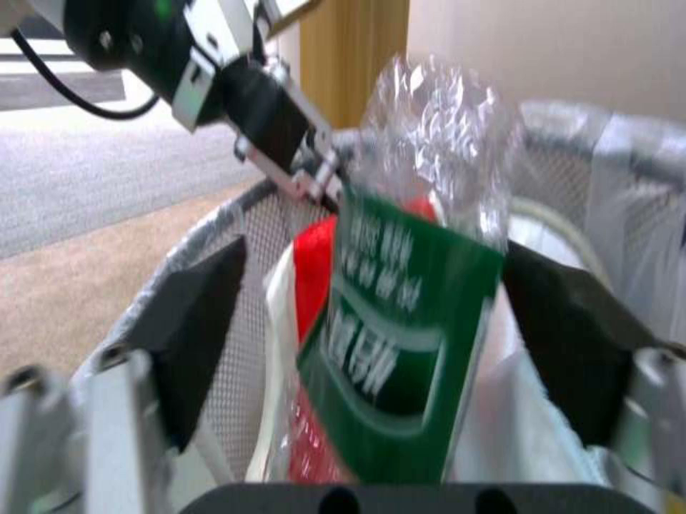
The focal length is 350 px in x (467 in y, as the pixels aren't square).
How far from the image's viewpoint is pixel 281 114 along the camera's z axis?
186 millimetres

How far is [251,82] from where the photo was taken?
180 millimetres

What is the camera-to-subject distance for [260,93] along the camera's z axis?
0.179 meters

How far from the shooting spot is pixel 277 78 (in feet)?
0.595
